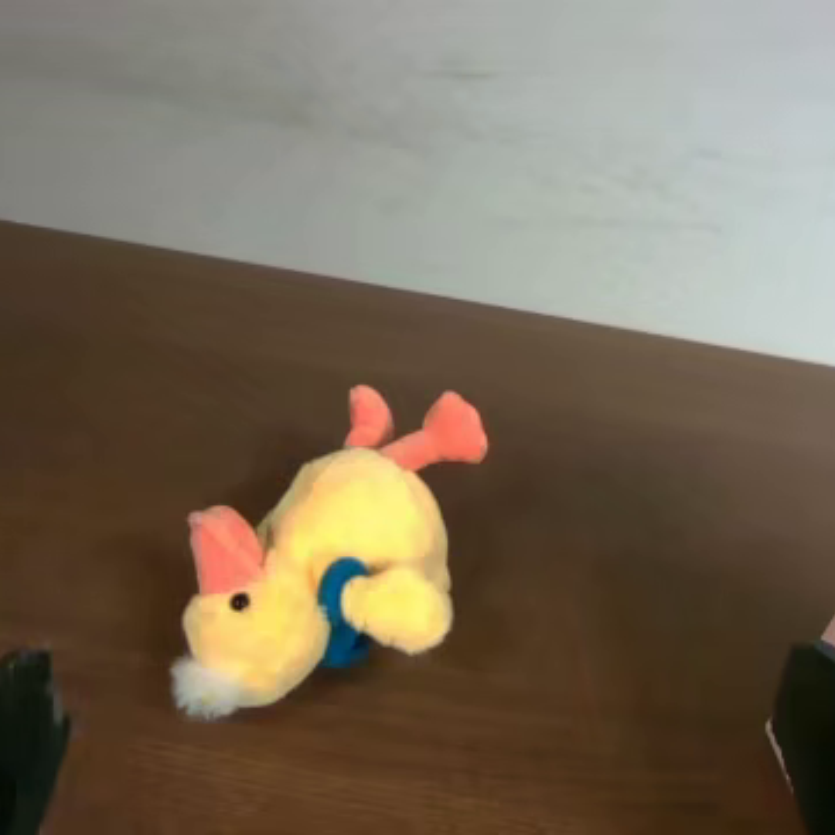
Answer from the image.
The side-to-side move that centers the gripper on the yellow plush duck is 3.7 cm to the left.
In this image, the depth of the yellow plush duck is roughly 26.9 cm.
